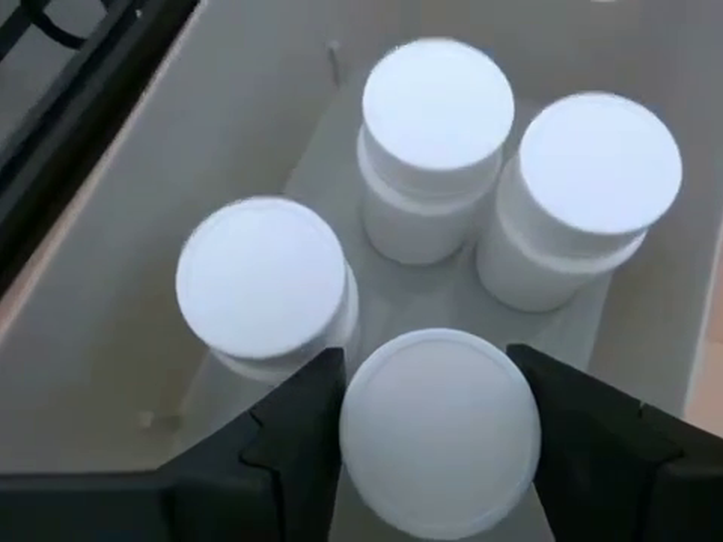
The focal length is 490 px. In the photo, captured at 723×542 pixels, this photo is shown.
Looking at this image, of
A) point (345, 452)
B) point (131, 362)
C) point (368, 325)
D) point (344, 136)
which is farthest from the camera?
point (344, 136)

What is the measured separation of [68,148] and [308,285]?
0.144 meters

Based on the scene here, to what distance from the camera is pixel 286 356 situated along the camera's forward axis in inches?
3.96

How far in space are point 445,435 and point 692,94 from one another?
0.469ft

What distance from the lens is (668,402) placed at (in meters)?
0.114

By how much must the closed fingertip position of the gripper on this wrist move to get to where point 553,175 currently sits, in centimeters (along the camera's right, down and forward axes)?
(3.0, -4.2, 0.0)

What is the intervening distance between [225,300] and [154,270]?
4.4 centimetres

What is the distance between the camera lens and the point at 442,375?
8.8 cm

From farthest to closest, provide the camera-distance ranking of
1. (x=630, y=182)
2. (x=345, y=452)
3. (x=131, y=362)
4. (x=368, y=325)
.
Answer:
(x=368, y=325) → (x=131, y=362) → (x=630, y=182) → (x=345, y=452)

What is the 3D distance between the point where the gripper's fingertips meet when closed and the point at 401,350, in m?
0.021

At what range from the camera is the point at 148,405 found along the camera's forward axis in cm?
15.6

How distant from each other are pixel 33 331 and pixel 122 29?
15.5 centimetres

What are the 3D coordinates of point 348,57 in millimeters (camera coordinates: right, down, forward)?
(-5, -85, 196)

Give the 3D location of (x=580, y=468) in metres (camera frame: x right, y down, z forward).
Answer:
(0.034, 0.031, 0.073)

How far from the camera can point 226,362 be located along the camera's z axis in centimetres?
11.2

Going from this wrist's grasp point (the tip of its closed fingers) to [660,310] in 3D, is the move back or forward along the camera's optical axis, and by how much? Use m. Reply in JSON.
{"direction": "forward", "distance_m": 0.025}

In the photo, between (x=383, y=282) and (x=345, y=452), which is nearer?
(x=345, y=452)

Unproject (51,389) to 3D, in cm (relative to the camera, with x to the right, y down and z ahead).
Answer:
(-7.3, 2.8, 11.6)

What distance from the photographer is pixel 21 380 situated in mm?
109

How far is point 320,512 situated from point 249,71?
12.1cm

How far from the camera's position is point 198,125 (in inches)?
5.18

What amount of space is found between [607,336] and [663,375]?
1.70 inches

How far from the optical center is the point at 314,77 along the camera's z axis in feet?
0.602

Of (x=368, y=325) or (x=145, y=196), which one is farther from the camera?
(x=368, y=325)

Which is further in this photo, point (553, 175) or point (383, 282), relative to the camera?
point (383, 282)

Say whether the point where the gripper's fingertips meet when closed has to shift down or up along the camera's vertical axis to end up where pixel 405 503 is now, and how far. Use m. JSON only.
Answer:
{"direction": "down", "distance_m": 0.020}

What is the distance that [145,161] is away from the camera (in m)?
0.119
